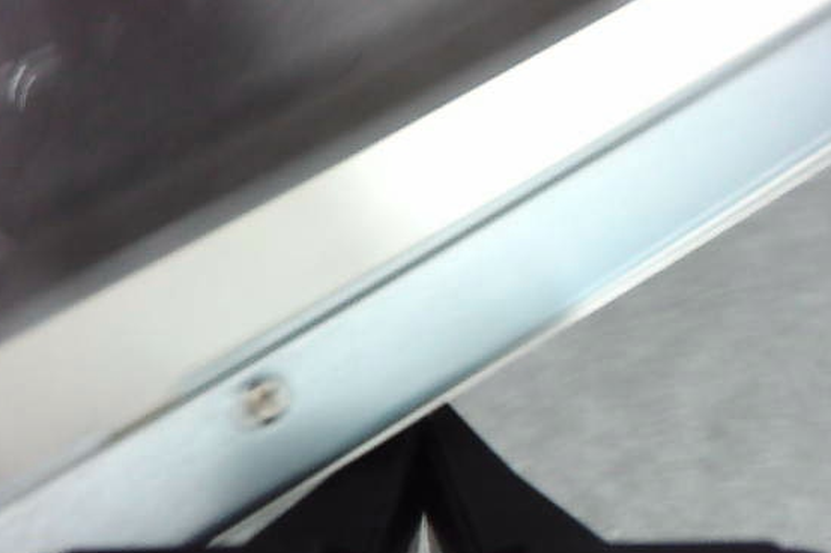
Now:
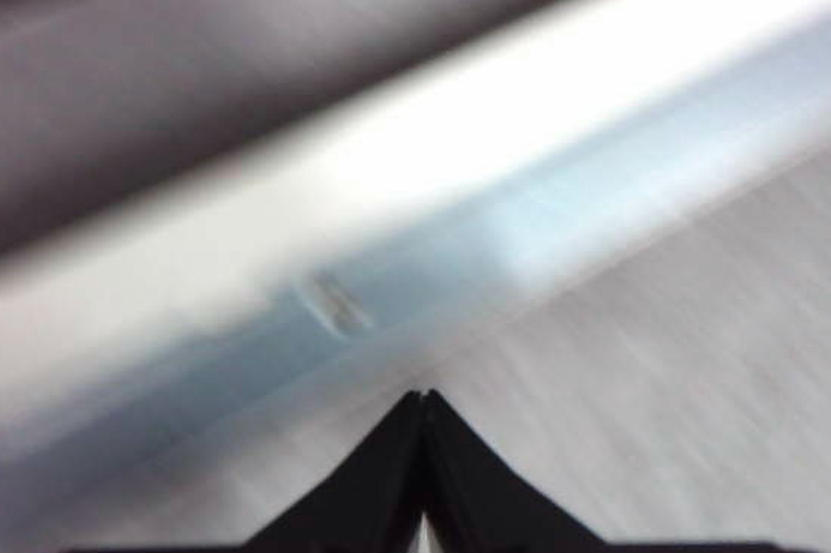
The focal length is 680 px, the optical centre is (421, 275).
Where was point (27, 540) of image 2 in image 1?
out of view
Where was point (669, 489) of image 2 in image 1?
out of view
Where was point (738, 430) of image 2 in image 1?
[717, 505]
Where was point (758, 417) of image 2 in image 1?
[735, 492]
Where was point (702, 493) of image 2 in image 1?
out of view
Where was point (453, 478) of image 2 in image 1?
on the gripper
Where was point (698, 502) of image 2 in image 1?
out of view
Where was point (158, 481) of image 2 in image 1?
out of view
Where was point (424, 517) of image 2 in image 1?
on the gripper
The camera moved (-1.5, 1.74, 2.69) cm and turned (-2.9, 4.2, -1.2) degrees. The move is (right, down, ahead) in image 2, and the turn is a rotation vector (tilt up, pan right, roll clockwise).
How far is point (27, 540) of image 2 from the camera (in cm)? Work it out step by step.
Same point in image 1: out of view, so can't triangulate
Estimated depth ≈ 14.5 cm
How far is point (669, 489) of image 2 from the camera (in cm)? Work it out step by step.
Same point in image 1: out of view, so can't triangulate
Estimated depth ≈ 18.1 cm
